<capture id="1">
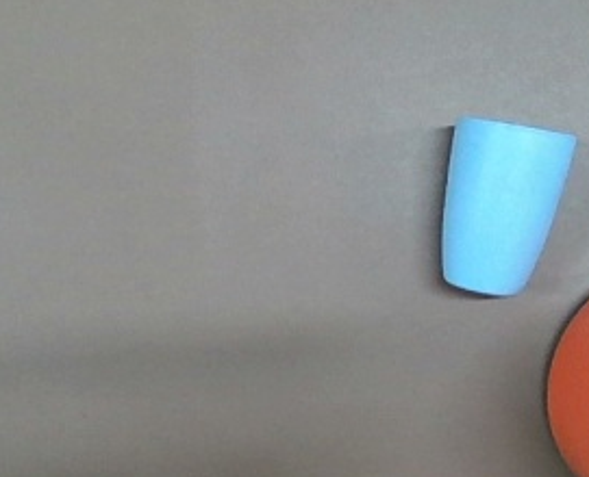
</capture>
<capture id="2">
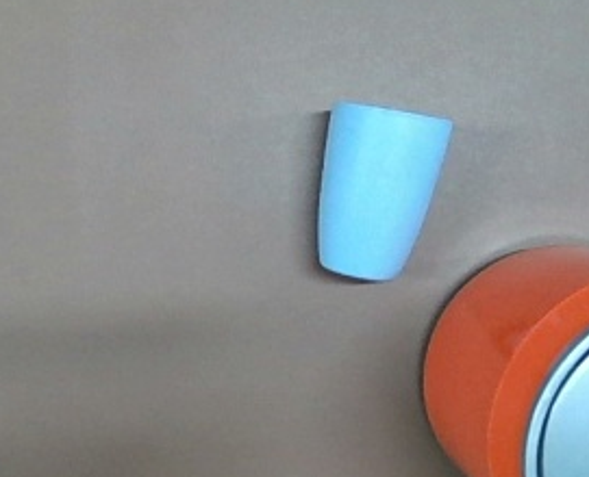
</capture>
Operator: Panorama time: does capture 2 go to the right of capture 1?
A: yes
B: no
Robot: A: yes
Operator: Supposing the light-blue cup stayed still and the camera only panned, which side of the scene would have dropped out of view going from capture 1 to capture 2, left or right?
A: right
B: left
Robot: B: left
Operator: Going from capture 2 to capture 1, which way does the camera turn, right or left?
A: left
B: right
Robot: A: left
